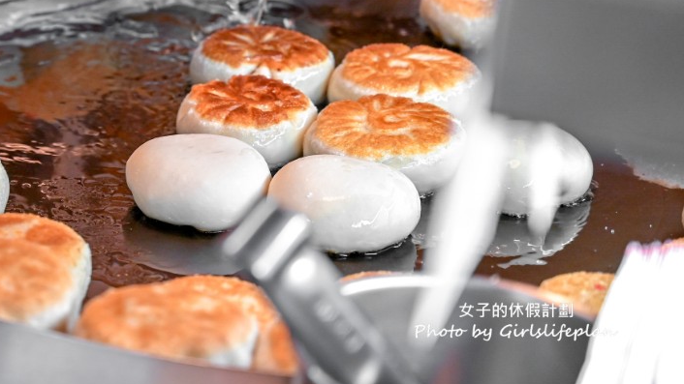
Quick one: depth of the round metal griddle?
A: 1151 mm B: 620 mm
A
What's the z-distance of the white uncooked bun at (x=197, y=181) from the camera?
A: 612 mm B: 1068 mm
B
How far does the camera sit from the golden brown pancake at (x=7, y=270)?
A: 898 mm B: 415 mm C: 1942 mm D: 192 mm
A
How far back from the lens is the surface at (x=580, y=380)?
A: 794 mm B: 1508 mm
A
need distance the round metal griddle at (x=53, y=152) to the white uncooked bun at (x=197, y=181)
A: 122 mm B: 287 mm C: 79 mm D: 187 mm
A
What's the camera depth reading for the surface at (x=244, y=93)?
A: 2148 mm B: 1169 mm C: 636 mm
B
